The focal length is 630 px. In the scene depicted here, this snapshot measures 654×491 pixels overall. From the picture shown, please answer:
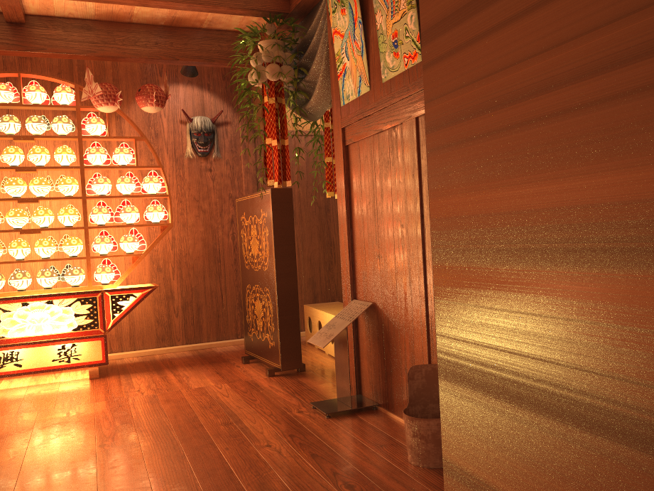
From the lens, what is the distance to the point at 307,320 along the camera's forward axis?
5.45m

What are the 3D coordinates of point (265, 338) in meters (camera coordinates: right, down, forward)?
(-0.42, 0.65, 4.39)

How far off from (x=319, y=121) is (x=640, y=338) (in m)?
5.89

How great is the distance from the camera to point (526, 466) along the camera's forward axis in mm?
312

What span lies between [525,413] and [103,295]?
464 centimetres

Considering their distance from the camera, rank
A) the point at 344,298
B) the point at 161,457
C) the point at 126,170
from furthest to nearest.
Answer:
1. the point at 126,170
2. the point at 344,298
3. the point at 161,457

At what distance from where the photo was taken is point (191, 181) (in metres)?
5.59

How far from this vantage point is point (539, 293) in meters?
0.30

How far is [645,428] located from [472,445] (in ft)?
0.44

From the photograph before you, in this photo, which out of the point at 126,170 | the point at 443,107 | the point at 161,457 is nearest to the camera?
the point at 443,107

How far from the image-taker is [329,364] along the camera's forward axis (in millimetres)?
4506

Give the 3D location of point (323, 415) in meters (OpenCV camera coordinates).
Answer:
(-0.02, 0.87, 3.22)

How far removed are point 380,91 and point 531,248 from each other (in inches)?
110

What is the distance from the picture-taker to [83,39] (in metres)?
4.53

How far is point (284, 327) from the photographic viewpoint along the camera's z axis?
4150mm

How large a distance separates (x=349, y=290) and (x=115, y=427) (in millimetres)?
1404

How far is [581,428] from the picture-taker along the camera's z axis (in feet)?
0.90

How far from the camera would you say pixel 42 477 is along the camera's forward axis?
261 centimetres

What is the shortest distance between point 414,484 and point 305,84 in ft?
8.96

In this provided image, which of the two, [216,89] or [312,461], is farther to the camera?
[216,89]

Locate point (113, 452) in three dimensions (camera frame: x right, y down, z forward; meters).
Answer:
(-0.96, 0.93, 2.87)

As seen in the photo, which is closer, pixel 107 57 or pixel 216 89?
pixel 107 57

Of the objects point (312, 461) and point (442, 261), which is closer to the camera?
point (442, 261)
